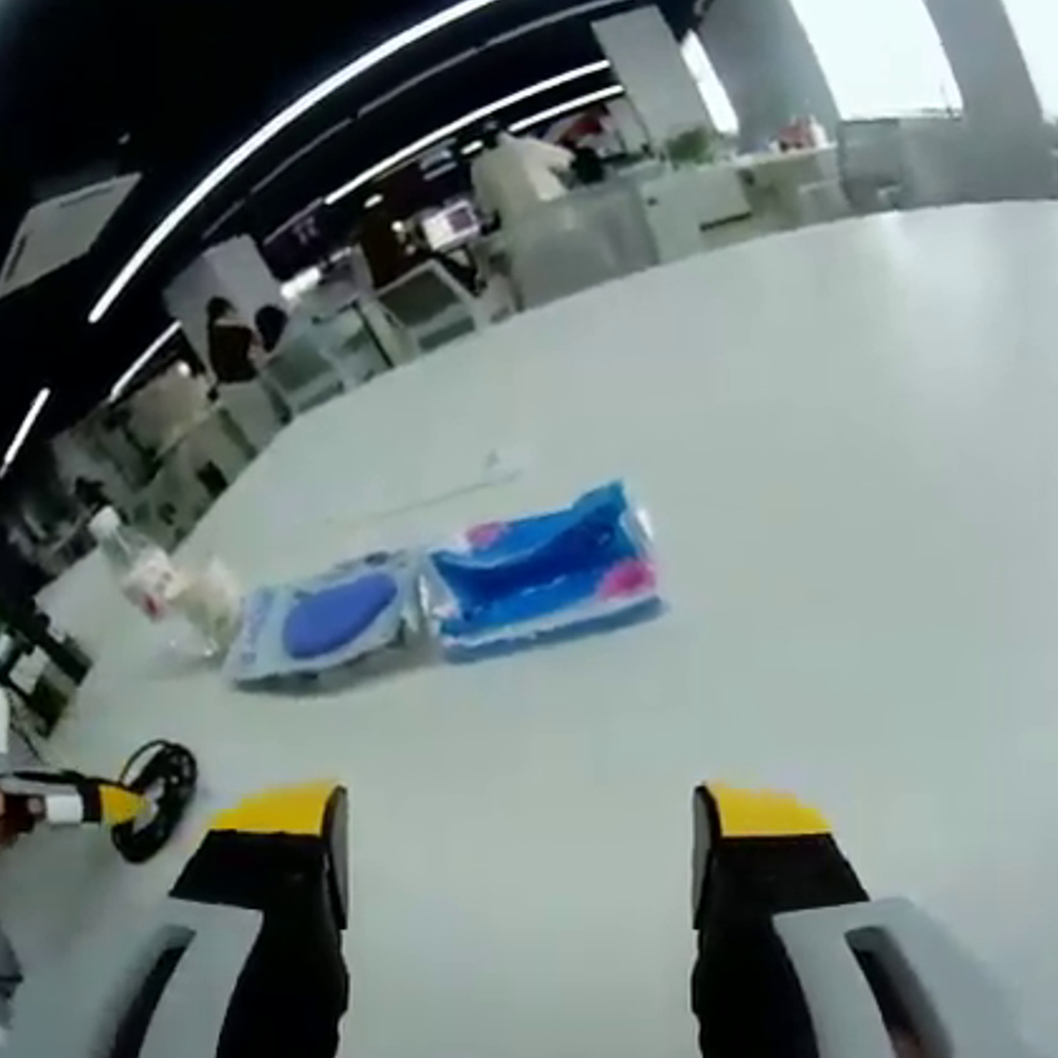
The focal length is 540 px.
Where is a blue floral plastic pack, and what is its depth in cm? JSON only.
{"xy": [565, 573], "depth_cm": 31.0}
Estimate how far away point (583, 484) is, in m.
0.39
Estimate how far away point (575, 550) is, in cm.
30.5
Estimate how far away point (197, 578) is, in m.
0.44
